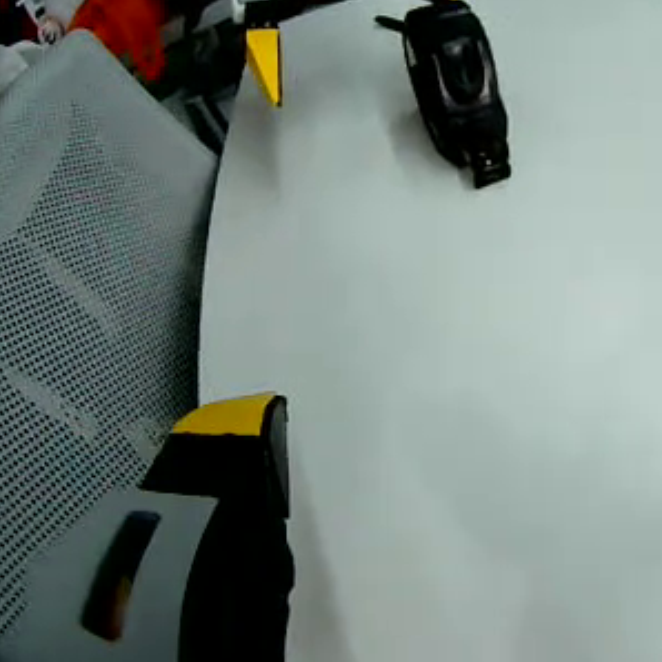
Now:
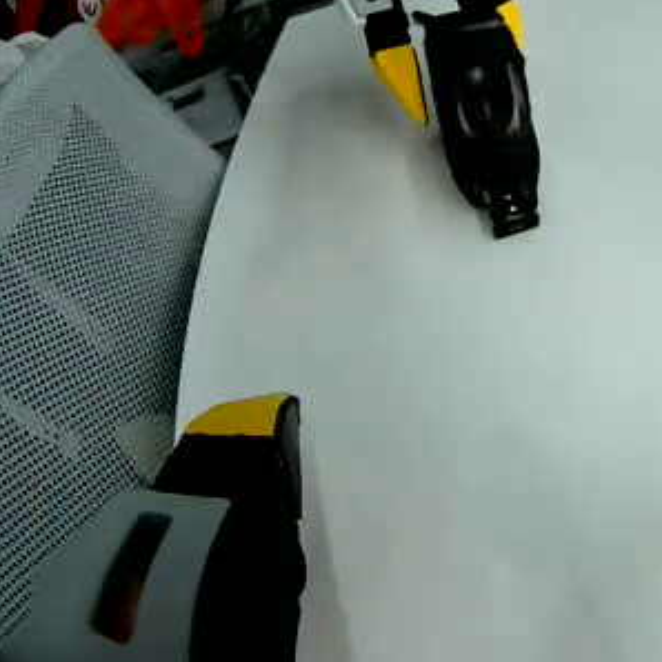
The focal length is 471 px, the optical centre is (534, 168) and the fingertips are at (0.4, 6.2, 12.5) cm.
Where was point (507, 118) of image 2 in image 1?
[479, 87]
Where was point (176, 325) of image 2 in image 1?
[184, 309]
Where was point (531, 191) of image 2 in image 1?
[503, 146]
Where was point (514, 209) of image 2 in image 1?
[489, 162]
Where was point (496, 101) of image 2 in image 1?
[471, 70]
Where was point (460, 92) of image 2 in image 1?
[441, 64]
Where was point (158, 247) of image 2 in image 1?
[163, 234]
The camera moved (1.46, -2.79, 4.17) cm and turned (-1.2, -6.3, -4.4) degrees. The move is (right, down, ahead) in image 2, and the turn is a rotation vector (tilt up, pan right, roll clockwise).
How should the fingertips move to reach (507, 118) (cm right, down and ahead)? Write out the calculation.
Match in image 1: (479, 87)
Lens distortion: small
Without the rotation = (479, 87) rotated by (1.2, 6.3, 4.4) degrees = (538, 75)
Shift in y = 75 − 118 = -43 px
Pixels from centre = 75 − 168 = -93 px
Depth = (focal length × move down − pixels from centre × move ahead) / shift = (471 × (-2.79) − (-93) × 4.17) / (-43) = (-1314.09 − (-387.81)) / (-43) = -926.28 / (-43) = 21.5 cm
Right of the camera = (x − centre x) × depth / focal length = (507 − 534) × 21.5 / 471 = -1.2 cm
Down from the camera = (y − centre y) × depth / focal length = (118 − 168) × 21.5 / 471 = -2.3 cm
Offset = (right, down, depth) − fingertips = (-1.2, -2.3, 21.5) − (0.4, 6.2, 12.5) = (-1.6, -8.5, 9.0) cm
Between the fingers? no
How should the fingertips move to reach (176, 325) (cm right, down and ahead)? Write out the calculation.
Match in image 1: (184, 309)
Lens distortion: too large to triangulate
Depth by eye ≈ 20.6 cm
Right of the camera ≈ -21.0 cm
Down from the camera ≈ 9.2 cm
Offset = (right, down, depth) − fingertips = (-21.0, 9.2, 20.6) − (0.4, 6.2, 12.5) = (-21.4, 3.0, 8.1) cm
Between the fingers? no
